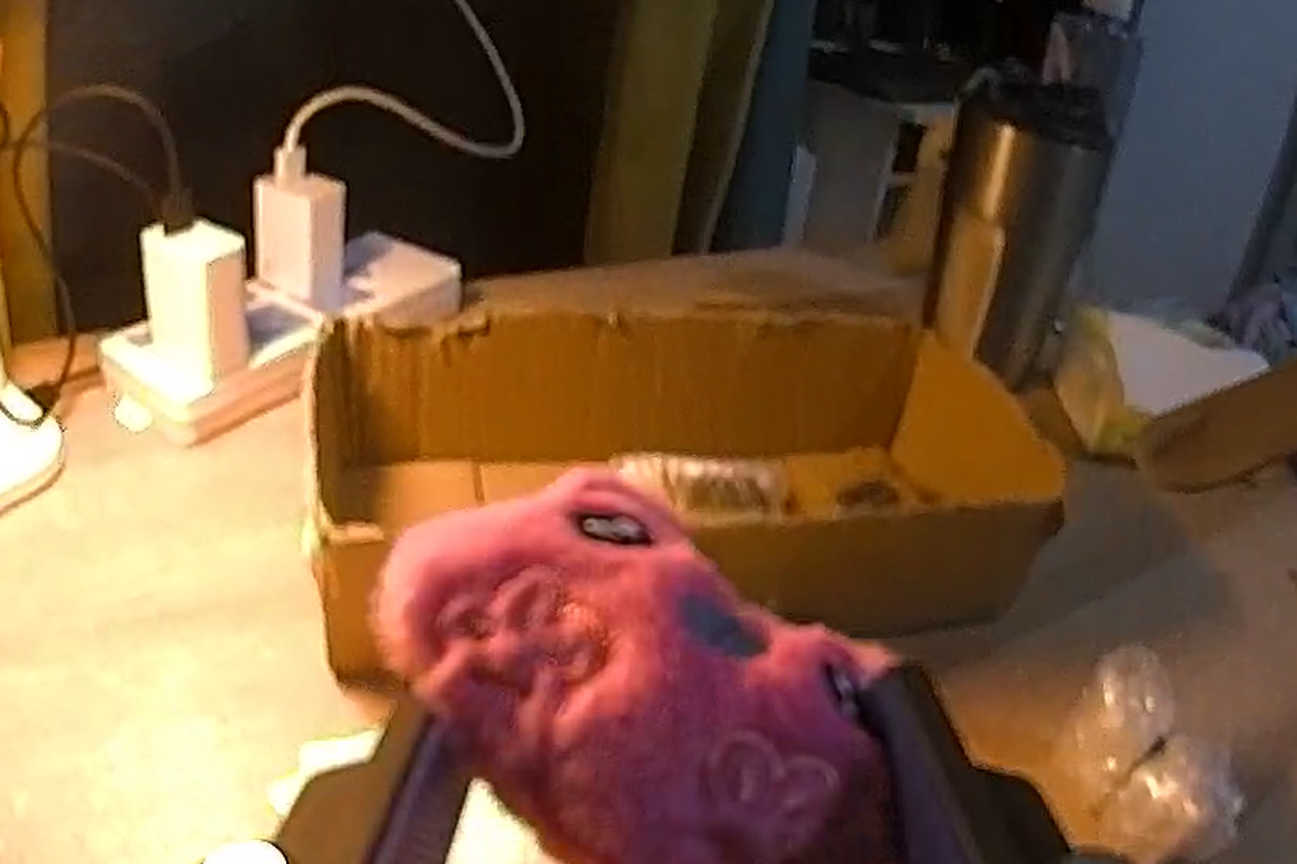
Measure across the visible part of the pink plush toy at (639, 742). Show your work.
Actual span ≈ 3.7 cm
Edges: (559, 862), (739, 595)
Span in pixels = √((739 - 559)² + (862 - 595)²) = 322 px
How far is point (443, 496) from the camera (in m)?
0.373
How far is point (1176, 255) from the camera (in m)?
1.952
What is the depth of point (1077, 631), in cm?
36.6
